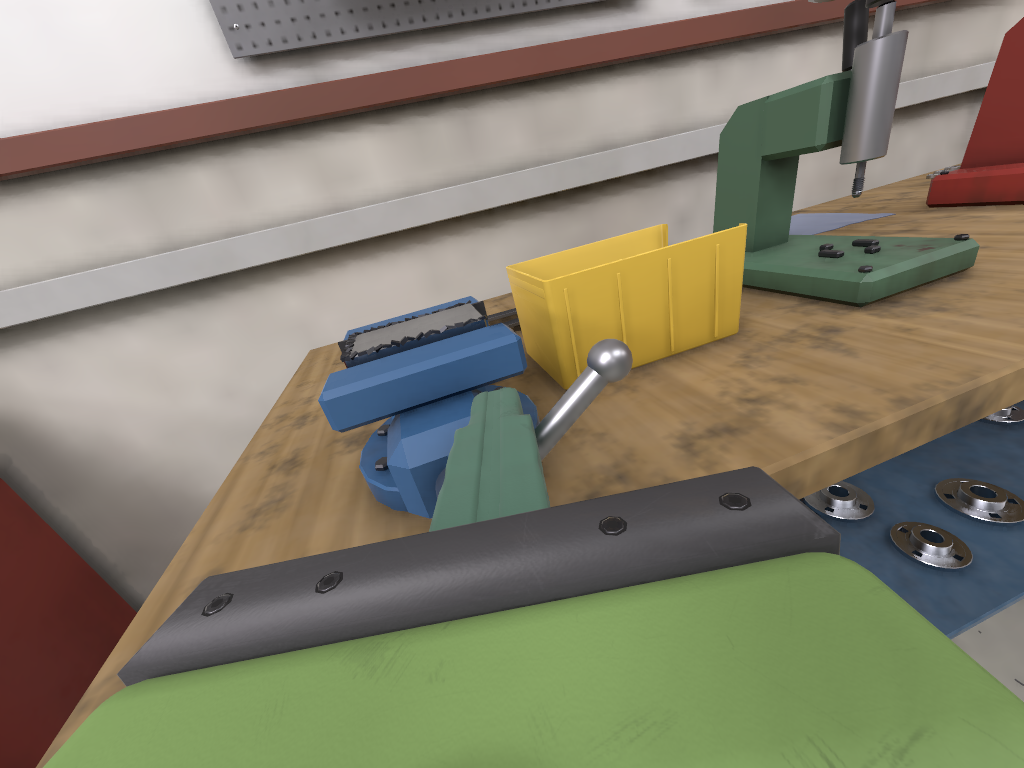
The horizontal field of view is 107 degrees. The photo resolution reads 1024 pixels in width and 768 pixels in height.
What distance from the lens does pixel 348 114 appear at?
0.759m

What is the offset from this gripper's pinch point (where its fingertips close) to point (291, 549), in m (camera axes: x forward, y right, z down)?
(0.111, -0.165, 0.114)

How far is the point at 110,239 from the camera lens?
0.731 metres

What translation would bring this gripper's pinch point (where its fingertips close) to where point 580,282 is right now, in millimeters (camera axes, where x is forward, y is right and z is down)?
(194, 73, -114)

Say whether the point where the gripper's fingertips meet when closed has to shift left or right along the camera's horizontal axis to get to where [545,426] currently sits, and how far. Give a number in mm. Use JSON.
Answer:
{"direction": "right", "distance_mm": 21}

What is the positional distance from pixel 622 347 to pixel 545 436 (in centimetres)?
5.1

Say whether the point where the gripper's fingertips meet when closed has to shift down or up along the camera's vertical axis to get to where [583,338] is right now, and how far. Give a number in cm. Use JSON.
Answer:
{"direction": "up", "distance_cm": 6.2}

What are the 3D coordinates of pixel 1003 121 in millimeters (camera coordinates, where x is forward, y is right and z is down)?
(702, 899, -480)

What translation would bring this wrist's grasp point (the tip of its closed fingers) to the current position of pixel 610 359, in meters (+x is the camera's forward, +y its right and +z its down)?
(-0.023, 0.047, -0.024)

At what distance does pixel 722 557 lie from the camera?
5.5 cm

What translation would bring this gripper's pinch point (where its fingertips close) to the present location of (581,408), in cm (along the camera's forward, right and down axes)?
(-1.5, 3.7, -0.3)

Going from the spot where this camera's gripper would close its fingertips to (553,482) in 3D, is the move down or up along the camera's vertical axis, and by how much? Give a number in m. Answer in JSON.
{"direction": "down", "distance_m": 0.063}

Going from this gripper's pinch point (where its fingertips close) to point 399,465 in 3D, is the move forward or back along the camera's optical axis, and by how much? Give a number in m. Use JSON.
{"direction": "forward", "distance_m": 0.022}

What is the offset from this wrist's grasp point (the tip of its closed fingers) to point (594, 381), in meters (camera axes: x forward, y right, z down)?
(-0.018, 0.042, -0.015)

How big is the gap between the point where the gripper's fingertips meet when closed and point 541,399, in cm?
24.1

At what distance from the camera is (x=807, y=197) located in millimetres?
1132

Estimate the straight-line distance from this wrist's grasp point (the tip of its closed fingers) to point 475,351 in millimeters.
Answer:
61

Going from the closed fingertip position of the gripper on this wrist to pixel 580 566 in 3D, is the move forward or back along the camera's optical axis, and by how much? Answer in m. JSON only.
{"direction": "back", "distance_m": 0.126}
